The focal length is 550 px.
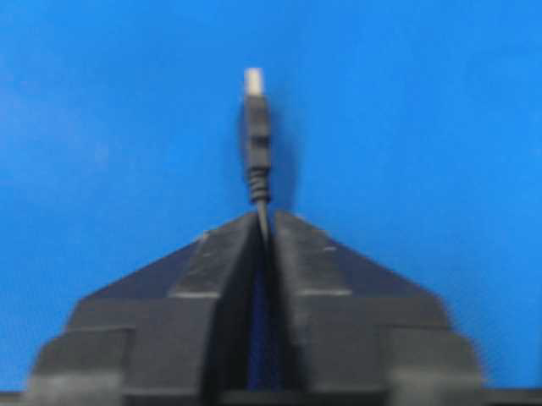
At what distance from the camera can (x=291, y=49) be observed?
202mm

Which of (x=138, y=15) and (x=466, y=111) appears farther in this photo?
(x=138, y=15)

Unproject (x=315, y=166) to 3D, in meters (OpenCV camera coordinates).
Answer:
(0.015, -0.014, 0.178)

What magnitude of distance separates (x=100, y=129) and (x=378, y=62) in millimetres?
101

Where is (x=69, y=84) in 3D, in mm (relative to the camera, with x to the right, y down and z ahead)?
(-69, -44, 193)

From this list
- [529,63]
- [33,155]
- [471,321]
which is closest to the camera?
[471,321]

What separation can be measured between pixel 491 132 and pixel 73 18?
0.518ft

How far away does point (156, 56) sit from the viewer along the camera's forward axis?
0.20 metres

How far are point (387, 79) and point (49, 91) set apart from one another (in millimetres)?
119

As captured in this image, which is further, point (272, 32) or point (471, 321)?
point (272, 32)

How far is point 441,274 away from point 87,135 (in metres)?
0.12

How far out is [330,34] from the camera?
0.21 meters

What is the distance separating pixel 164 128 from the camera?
184mm

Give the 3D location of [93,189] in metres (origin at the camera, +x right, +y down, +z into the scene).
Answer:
(-0.054, -0.007, 0.172)

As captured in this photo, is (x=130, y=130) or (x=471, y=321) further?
(x=130, y=130)

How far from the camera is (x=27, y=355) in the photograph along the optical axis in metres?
0.15

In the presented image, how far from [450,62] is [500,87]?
0.066 ft

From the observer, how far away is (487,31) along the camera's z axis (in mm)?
208

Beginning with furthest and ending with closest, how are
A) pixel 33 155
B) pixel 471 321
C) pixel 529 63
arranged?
pixel 529 63, pixel 33 155, pixel 471 321

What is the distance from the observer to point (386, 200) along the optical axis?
0.17 meters

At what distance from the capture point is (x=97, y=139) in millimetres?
182

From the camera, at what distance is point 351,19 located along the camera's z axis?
0.21 metres
